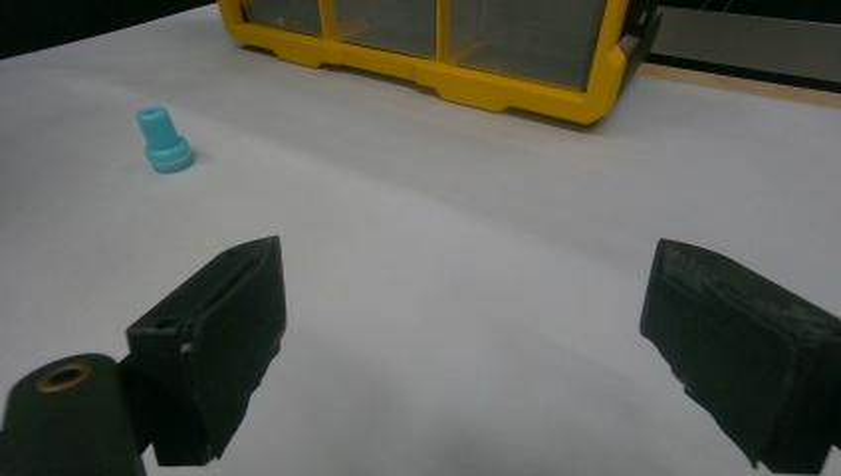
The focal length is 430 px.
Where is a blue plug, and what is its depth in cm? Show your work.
Pixel: (171, 155)
Endpoints: (144, 151), (174, 132)
Size in the image = sqrt((174 - 144)**2 + (151 - 132)**2) = 36 px
True size ~ 2.3 cm
Depth = focal length * true size / size in the image = 430 * 2.3 / 36 = 27.5 cm
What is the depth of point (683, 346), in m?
0.080
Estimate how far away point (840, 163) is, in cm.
26.8
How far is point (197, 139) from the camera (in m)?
0.310
